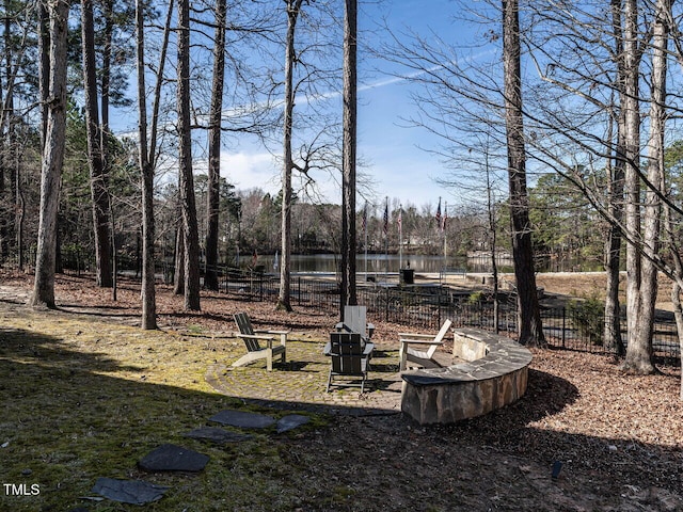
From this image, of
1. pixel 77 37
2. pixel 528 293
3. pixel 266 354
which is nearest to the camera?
pixel 266 354

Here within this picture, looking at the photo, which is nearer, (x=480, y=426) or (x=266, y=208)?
(x=480, y=426)

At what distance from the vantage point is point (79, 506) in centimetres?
291

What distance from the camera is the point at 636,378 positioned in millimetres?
7793

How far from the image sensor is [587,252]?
48.6ft

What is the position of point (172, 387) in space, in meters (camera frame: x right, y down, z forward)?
(-2.14, 1.67, 6.01)

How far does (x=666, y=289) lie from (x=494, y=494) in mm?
24742

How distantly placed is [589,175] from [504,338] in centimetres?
362

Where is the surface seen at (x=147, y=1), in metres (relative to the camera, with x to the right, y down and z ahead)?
(-4.39, -5.77, 10.76)

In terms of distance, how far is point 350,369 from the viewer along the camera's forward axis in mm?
6246

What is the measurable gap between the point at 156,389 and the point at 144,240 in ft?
14.0

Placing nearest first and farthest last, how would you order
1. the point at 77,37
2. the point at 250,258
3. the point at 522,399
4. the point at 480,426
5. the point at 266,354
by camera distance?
the point at 480,426 < the point at 522,399 < the point at 266,354 < the point at 77,37 < the point at 250,258

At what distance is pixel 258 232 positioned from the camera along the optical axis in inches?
2625

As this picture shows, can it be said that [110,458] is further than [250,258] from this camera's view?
No

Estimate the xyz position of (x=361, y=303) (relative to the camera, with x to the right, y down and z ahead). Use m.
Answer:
(0.67, 1.62, 16.20)

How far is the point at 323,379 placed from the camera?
22.2ft

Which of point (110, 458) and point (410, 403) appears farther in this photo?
point (410, 403)

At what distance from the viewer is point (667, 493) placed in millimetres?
3932

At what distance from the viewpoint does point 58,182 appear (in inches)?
430

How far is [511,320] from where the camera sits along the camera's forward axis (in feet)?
54.4

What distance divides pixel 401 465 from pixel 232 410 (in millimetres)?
2034

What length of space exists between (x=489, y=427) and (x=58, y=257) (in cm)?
1956

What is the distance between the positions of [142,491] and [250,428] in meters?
1.55
